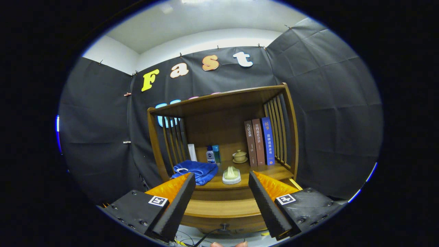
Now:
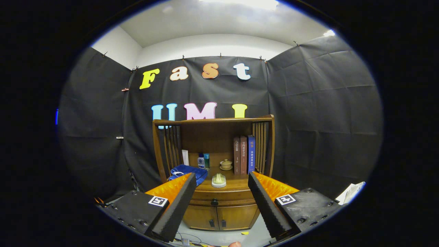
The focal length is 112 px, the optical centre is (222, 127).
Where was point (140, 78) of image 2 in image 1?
[140, 81]
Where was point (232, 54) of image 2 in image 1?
[230, 45]
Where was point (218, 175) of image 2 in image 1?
[230, 168]
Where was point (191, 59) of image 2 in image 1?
[189, 55]
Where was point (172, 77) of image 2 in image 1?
[173, 74]
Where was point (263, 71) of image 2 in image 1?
[264, 57]
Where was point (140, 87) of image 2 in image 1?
[142, 89]
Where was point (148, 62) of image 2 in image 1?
[147, 65]
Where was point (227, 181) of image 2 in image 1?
[242, 176]
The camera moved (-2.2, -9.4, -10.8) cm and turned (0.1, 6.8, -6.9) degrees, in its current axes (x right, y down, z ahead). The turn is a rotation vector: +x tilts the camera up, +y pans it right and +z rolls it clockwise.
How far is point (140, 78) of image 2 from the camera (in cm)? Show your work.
Same point in image 1: (140, 81)
Lens distortion: too large to triangulate
Depth by eye ~ 111.6 cm
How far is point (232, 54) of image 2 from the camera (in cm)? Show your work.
Same point in image 1: (230, 45)
Lens distortion: too large to triangulate
Depth by eye ~ 127.6 cm
